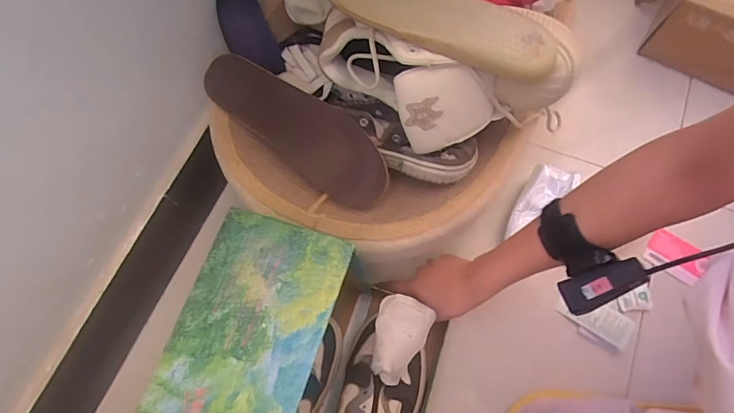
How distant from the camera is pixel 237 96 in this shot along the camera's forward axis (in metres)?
0.479

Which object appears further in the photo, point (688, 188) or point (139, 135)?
point (139, 135)

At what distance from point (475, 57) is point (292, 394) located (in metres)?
0.304

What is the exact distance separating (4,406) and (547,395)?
0.573 meters

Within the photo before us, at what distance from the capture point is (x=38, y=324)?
423mm

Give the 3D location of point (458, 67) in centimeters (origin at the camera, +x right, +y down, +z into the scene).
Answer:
(8.0, -12.0, 37.5)

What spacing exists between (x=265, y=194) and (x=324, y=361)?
0.197 metres

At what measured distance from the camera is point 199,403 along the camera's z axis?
1.056ft

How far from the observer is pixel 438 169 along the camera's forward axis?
43.6 centimetres

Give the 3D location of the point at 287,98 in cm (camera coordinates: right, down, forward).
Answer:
(-8.4, -11.5, 45.9)

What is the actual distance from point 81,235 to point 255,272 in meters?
0.223

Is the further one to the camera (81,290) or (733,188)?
(81,290)

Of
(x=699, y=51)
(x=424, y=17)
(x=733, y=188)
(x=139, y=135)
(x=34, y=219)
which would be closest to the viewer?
(x=733, y=188)

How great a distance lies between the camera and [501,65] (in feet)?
1.185

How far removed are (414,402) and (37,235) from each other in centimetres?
42.4

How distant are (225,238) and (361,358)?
8.45 inches

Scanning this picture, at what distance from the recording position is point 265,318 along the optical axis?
34.1 centimetres

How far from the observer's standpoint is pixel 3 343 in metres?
0.399

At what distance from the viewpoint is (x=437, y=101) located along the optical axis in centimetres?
39.1

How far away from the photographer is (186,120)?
51.1 centimetres

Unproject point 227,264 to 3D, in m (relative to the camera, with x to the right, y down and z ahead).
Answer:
(-0.117, 0.048, 0.361)

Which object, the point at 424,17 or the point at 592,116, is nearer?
the point at 424,17

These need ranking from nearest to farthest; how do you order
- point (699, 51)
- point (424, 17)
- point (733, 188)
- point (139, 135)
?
point (733, 188)
point (424, 17)
point (139, 135)
point (699, 51)
